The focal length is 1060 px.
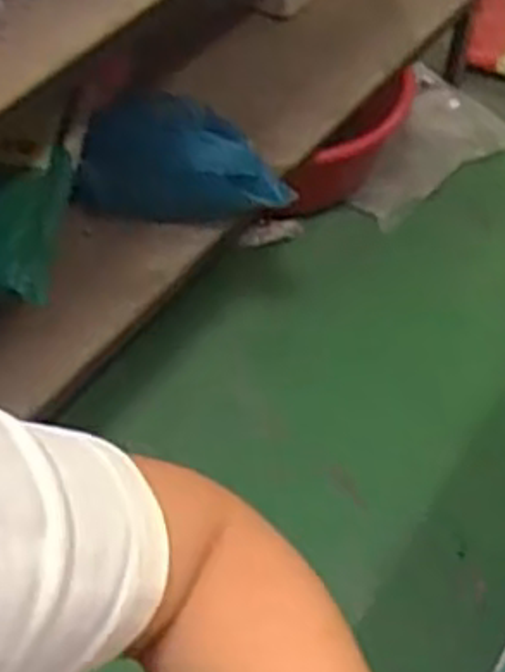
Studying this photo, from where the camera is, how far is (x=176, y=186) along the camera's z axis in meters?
1.329

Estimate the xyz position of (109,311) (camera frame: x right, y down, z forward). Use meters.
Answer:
(-0.165, -0.027, 1.265)

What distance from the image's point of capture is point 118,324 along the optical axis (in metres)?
1.274

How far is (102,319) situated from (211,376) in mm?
263

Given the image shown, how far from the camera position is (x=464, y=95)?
6.142 ft

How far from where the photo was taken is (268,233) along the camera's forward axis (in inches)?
65.45

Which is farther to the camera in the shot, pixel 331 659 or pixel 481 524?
pixel 481 524

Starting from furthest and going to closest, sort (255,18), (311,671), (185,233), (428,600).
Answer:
1. (255,18)
2. (185,233)
3. (428,600)
4. (311,671)

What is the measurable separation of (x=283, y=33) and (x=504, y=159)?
18.77 inches

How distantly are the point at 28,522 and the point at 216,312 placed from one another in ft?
4.038

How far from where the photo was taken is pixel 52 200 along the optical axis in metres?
1.227

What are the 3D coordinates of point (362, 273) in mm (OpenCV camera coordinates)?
(179, -100, 1733)

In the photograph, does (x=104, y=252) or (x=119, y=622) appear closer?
(x=119, y=622)

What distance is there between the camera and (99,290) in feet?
4.123

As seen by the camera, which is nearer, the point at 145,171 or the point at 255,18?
the point at 145,171

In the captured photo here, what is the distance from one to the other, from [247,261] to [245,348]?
198 millimetres

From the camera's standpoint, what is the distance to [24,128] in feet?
4.020

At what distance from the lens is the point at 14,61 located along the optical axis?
906mm

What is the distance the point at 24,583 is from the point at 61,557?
0.066ft

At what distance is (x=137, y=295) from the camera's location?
1284mm

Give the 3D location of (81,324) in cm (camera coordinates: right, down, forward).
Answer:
(-19.4, -1.1, 124.6)

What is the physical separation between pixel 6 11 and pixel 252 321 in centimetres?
67.6

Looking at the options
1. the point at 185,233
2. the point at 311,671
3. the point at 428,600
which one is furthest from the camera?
the point at 185,233
